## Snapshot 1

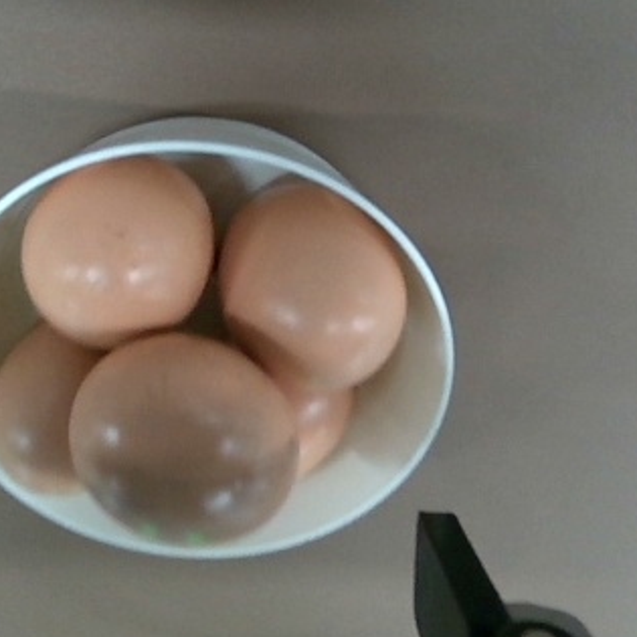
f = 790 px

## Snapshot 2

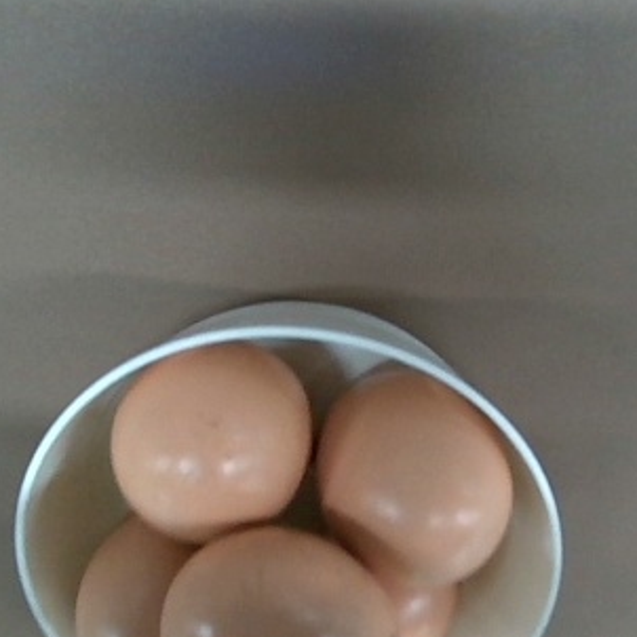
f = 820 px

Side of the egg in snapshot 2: left.
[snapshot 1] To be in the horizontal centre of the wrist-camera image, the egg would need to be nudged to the right.
